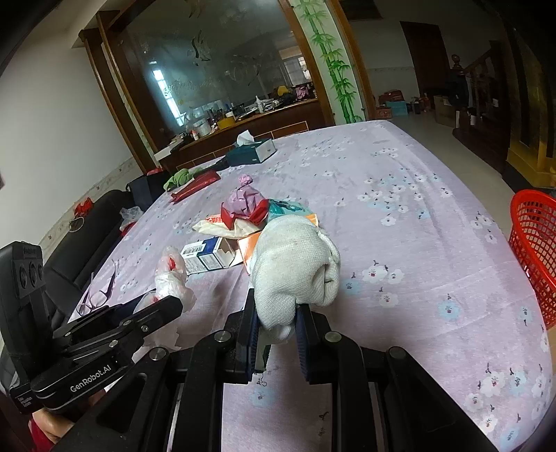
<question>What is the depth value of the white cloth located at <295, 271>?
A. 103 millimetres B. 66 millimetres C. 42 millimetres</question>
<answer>A</answer>
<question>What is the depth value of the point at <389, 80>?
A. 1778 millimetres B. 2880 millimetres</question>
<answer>B</answer>
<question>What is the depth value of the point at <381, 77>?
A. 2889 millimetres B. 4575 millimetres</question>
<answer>A</answer>
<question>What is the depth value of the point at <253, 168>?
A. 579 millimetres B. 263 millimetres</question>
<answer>A</answer>
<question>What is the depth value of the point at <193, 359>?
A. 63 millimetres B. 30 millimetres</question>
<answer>A</answer>
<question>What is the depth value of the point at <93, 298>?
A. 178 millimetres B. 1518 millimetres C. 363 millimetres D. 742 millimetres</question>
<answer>C</answer>
